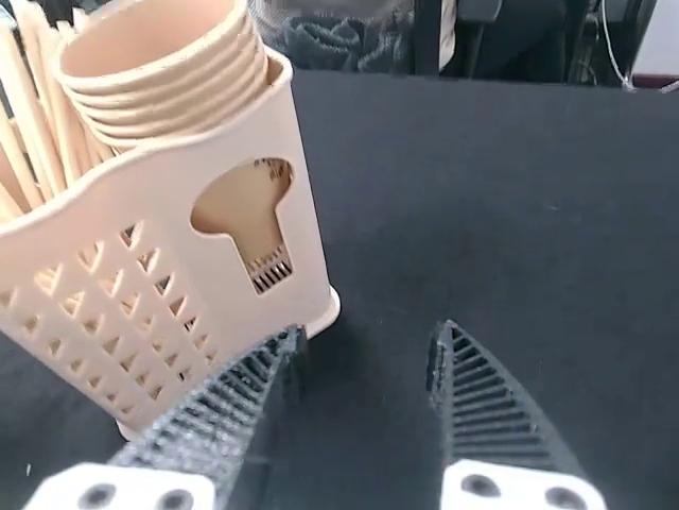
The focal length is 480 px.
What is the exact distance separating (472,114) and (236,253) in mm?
252

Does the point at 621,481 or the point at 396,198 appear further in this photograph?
the point at 396,198

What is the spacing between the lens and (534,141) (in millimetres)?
350

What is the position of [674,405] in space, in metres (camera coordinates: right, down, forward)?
(0.158, 0.073, 0.222)

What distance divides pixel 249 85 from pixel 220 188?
0.043 meters

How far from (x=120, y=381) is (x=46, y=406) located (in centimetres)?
9.5

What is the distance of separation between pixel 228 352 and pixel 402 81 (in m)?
0.292

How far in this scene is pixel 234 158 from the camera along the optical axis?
0.182 metres

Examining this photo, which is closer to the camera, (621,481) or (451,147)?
(621,481)

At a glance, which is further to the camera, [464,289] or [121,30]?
[464,289]

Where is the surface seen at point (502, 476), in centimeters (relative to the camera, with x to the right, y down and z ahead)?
(2.6, 3.6, 7.6)

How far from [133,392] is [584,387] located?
0.214 meters

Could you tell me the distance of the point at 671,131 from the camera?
339 millimetres

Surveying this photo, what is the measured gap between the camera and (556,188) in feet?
1.044

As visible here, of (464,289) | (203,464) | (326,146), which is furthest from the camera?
(326,146)

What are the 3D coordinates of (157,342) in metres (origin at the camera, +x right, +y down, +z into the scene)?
(-0.079, 0.042, 0.216)

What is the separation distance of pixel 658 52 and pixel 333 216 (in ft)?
5.111

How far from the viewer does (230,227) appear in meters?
0.210

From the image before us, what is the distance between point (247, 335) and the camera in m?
0.248

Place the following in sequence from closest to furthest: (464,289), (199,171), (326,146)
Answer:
(199,171) < (464,289) < (326,146)

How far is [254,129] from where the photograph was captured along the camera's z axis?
0.180 m

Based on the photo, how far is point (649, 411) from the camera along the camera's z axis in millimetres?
222

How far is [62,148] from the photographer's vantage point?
0.192 m
